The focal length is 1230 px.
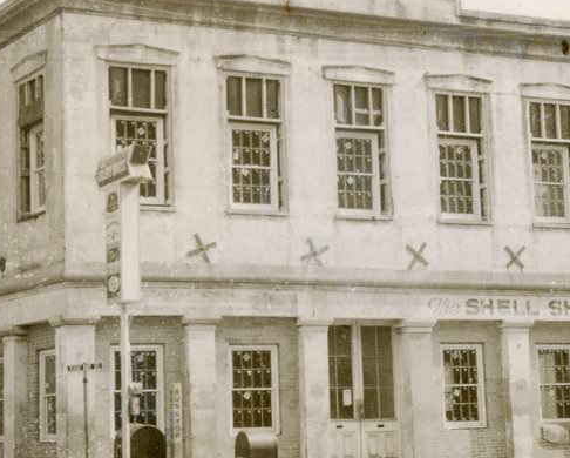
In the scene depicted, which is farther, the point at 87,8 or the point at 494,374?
the point at 494,374

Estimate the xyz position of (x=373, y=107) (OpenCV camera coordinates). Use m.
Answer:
(1.31, -1.79, 18.20)

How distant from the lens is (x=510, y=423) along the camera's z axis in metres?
18.6

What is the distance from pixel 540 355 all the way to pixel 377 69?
17.0ft

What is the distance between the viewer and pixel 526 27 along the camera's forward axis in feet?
55.1

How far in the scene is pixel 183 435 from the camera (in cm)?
1658

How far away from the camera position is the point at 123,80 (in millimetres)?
16339

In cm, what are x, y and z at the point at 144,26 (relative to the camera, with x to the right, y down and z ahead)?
(-187, -270, 1651)

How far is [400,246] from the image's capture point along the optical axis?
17.7 metres

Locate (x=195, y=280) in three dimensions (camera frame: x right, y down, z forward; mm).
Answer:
(-1186, 675, 16317)

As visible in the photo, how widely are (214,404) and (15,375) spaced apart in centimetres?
269

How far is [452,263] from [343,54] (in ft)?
11.3

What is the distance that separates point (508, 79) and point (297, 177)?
396 cm

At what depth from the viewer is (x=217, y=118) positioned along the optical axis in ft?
55.1

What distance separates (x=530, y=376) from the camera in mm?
18965

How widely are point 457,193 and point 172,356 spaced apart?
504 centimetres

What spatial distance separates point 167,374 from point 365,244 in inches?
130

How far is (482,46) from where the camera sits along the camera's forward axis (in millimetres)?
18694

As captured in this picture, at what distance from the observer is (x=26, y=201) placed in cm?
1609
